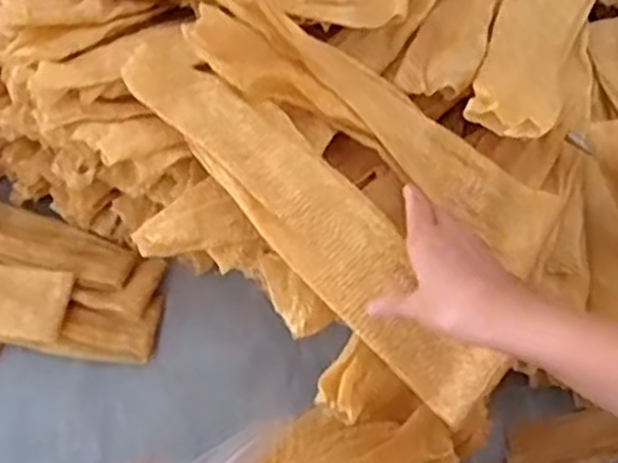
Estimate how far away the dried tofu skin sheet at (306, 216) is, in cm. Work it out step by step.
Opposite edges: (141, 45), (486, 391)
Actual span ≈ 39.4 cm
Apparent span = √((486 − 141)² + (391 − 45)²) = 489 px
Focal length ≈ 770 px
Distance = focal length × actual span ÷ apparent span = 770 × 39.4 ÷ 489 = 62.0 cm
